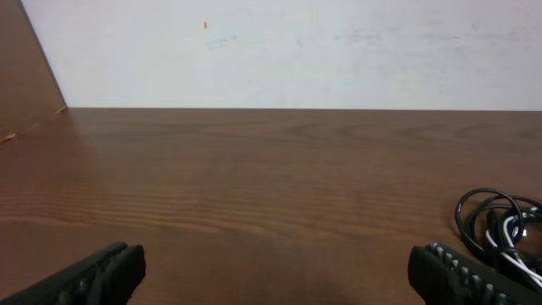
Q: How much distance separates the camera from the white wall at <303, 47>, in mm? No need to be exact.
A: 557
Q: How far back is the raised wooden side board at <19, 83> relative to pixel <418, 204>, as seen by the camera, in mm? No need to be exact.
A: 228
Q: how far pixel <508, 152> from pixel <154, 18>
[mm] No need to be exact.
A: 657
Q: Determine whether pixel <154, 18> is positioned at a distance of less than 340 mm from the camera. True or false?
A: false
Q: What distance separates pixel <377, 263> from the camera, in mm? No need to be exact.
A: 284
